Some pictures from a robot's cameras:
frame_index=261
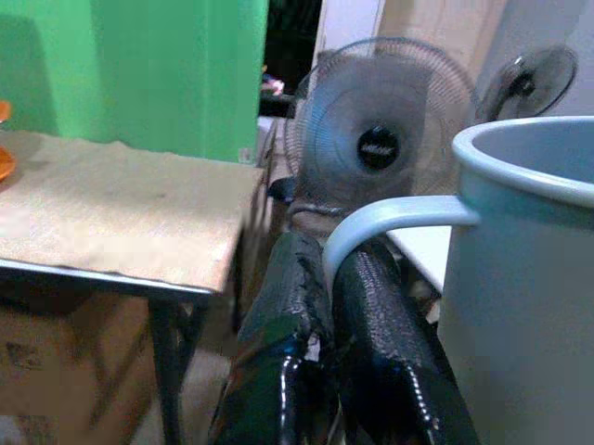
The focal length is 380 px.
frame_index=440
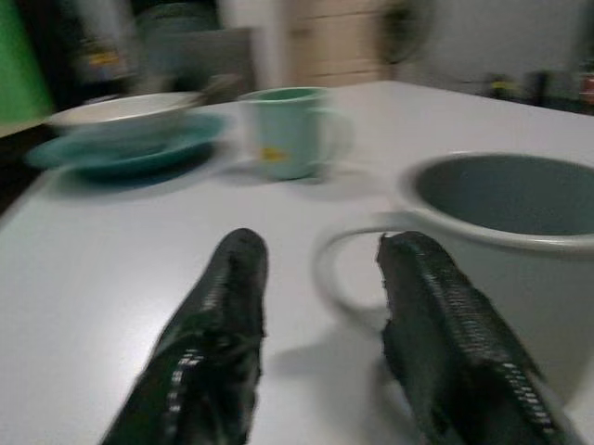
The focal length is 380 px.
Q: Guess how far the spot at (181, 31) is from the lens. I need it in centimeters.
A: That's 94.1 centimeters.
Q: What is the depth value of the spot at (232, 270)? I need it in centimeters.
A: I'd say 7.7 centimeters.
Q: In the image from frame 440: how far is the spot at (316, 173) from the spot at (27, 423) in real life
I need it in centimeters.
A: Roughly 27.1 centimeters.
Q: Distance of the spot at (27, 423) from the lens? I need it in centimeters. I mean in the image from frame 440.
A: Somewhere near 15.0 centimeters.
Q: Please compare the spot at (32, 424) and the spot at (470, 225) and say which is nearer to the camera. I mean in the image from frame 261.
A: The spot at (470, 225) is in front.
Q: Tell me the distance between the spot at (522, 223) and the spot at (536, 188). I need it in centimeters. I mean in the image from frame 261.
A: I get 0.9 centimeters.
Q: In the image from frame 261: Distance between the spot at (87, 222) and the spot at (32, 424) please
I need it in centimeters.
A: Somewhere around 43.4 centimeters.
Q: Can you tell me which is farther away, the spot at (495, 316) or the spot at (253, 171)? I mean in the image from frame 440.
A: The farther one is the spot at (253, 171).
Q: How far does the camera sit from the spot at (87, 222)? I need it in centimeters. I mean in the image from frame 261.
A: Its depth is about 40.7 centimeters.
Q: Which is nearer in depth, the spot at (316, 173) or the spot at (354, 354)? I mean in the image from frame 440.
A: The spot at (354, 354), it seems.
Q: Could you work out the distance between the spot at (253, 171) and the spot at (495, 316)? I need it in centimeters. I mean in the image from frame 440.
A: Roughly 33.5 centimeters in a straight line.
